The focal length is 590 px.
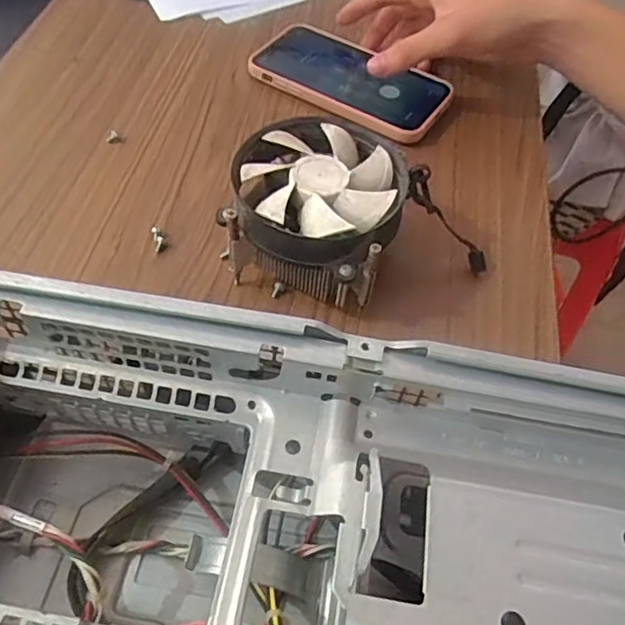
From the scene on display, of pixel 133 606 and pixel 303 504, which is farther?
pixel 133 606

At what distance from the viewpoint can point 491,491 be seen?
0.217 metres

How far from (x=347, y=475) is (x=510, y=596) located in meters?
0.066

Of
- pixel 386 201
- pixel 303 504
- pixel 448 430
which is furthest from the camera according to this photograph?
pixel 386 201

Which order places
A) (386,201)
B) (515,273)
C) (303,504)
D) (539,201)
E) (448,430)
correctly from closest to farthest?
(303,504) < (448,430) < (386,201) < (515,273) < (539,201)

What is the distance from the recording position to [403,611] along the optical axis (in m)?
0.191

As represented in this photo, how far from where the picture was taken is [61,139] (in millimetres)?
424

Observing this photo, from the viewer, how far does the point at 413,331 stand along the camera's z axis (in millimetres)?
348

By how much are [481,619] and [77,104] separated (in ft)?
1.410

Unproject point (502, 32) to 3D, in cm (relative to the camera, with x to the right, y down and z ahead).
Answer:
(13.0, -19.2, 40.4)

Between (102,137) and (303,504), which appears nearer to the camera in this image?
(303,504)

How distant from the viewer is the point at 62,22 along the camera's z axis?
50.7 cm

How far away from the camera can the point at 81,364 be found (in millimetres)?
245

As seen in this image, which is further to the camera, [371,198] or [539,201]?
[539,201]

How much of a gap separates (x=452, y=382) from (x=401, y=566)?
0.082 meters

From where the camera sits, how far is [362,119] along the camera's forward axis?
1.448 feet

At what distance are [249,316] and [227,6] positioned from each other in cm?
41.9

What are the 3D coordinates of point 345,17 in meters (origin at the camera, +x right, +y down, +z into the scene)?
(0.027, -0.242, 0.483)

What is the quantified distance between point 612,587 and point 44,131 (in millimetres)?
435

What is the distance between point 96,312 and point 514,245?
10.66 inches

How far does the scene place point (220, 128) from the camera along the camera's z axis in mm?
440

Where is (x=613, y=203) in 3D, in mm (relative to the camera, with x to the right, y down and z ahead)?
(382, -139, 750)

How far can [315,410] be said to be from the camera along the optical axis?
0.240 meters
